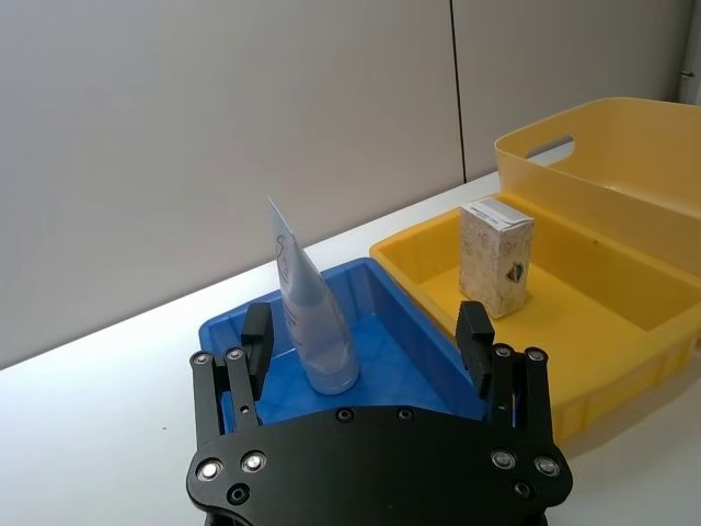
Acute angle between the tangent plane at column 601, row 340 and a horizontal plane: 6°
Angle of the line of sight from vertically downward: 56°
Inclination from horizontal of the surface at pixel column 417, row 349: 89°
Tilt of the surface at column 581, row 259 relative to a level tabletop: 88°
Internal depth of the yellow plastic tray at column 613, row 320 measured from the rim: 7.0 cm
